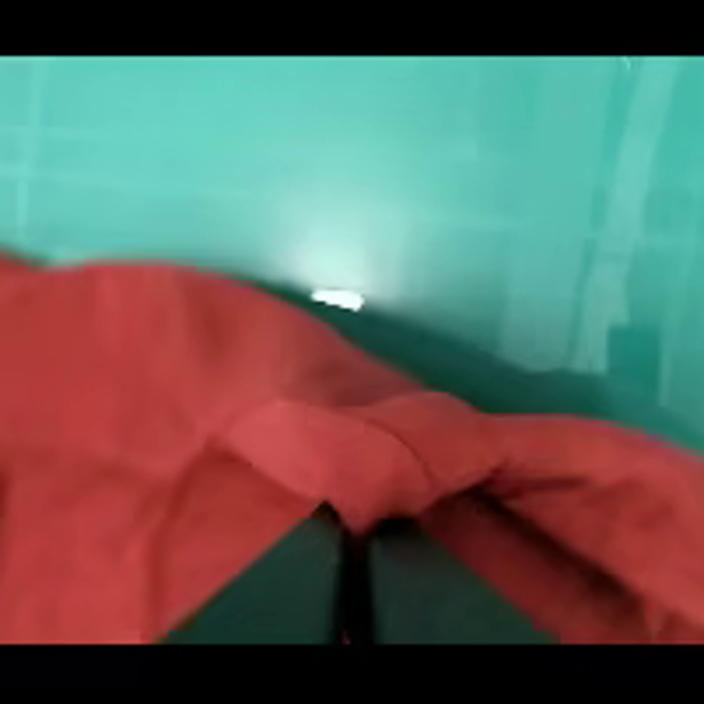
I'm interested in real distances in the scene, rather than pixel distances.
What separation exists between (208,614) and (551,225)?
0.28 m

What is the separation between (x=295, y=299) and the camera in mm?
378

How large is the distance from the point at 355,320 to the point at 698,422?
0.15 meters

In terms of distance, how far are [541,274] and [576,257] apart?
0.053 ft

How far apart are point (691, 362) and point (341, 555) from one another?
9.97 inches

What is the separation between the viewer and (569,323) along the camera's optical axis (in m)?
0.35

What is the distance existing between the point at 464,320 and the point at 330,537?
232 millimetres

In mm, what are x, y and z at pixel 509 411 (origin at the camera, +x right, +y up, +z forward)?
(69, -26, 354)

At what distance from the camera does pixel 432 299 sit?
0.36 meters

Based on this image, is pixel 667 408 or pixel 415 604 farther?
pixel 667 408

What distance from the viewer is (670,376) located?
1.122 ft

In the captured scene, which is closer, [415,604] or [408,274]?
[415,604]

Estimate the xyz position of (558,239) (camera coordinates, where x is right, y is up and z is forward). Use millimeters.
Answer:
(89, 48, 354)

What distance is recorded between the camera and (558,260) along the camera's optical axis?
353 mm

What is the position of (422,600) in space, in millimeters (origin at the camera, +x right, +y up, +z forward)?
(10, -36, 115)

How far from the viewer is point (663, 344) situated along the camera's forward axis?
0.34 meters

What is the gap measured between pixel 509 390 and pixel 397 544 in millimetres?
227

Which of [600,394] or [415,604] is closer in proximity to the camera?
[415,604]

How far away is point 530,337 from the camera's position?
35.4 cm

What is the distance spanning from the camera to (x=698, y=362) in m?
0.34

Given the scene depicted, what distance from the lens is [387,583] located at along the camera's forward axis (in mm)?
124
